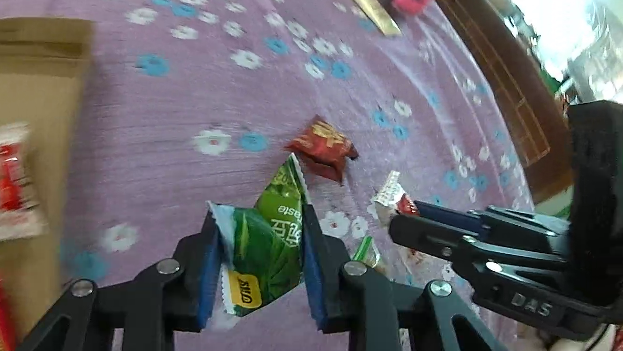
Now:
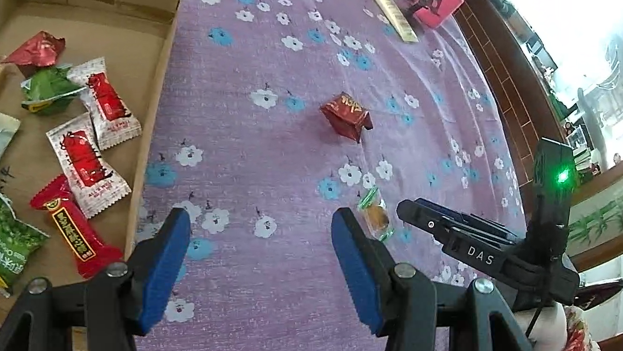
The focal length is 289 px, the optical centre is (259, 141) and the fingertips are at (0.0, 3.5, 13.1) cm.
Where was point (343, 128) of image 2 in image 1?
[320, 168]
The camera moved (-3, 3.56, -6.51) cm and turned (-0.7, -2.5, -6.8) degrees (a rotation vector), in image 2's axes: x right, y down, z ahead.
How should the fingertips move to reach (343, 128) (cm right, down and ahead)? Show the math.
Same point in image 1: (320, 168)
Lens distortion: small
With the camera's turn undone = (320, 168) rotated by (0.7, 2.5, 6.8) degrees = (330, 173)
Shift in y = 173 - 128 = 45 px
Pixels from centre = 173 - 141 = 32 px
Depth = (focal length · move down - pixels from centre · move ahead) / shift = (289 · 3.56 - 32 · (-6.51)) / 45 = (1028.84 - (-208.32)) / 45 = 1237.16 / 45 = 27.5 cm
Right of the camera ≈ 8.3 cm
Down from the camera ≈ -1.3 cm
Offset = (right, down, depth) - fingertips = (8.3, -1.3, 27.5) - (0.0, 3.5, 13.1) = (8.3, -4.8, 14.4) cm
Between the fingers? no
